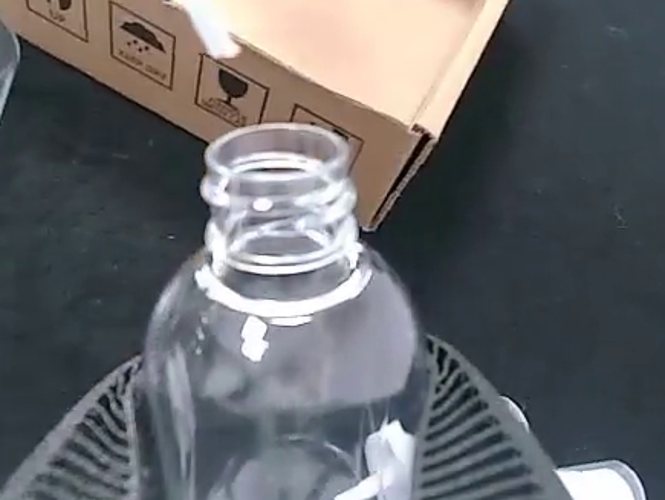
Along the camera's viewing axis, point (320,116) is 0.204 metres out.
Measured from the camera, point (384,357) is 0.102 metres away.
The range from the camera to point (650,178) is 0.279 metres.
Comparing how far point (55,201) and point (271,424) are from the camera, the farther is point (55,201).
